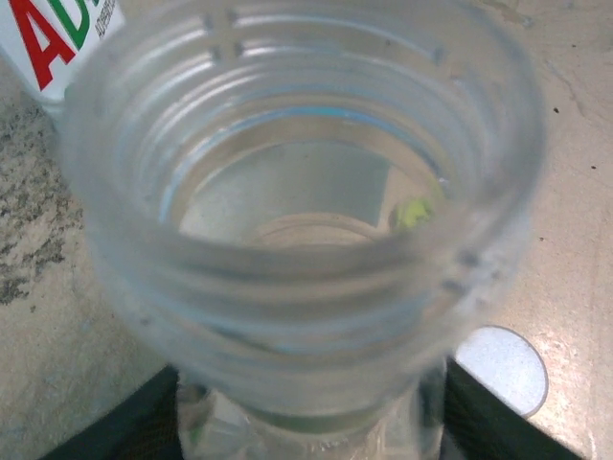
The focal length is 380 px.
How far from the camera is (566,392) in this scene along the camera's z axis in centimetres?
15.9

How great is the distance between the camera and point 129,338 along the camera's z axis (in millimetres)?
182

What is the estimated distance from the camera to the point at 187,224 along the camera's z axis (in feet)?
0.720

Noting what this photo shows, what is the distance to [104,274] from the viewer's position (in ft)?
0.664

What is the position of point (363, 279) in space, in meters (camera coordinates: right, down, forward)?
(0.028, 0.025, 0.193)

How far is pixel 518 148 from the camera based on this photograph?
241 mm

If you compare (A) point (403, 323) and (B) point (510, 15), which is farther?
(B) point (510, 15)

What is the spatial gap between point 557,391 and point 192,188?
21.8 cm

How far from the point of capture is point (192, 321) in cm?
18.6

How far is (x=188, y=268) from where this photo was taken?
0.200 meters

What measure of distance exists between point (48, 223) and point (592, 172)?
33.1 centimetres

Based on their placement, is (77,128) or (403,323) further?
(77,128)

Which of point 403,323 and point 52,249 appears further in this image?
point 52,249

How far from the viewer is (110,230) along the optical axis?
217mm

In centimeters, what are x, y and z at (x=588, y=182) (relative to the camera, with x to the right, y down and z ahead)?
(16.7, -2.8, 22.0)

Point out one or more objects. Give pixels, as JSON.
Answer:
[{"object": "neck threads", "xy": [298, 192]}]

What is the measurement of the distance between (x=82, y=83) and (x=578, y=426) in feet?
0.915

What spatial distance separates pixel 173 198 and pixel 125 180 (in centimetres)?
3.7
